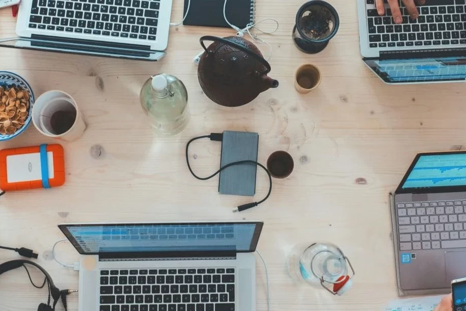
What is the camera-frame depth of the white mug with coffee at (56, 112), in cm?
100.1
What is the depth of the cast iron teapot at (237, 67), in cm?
86.1
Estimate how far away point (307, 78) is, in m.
1.048
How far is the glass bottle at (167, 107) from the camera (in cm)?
96.1
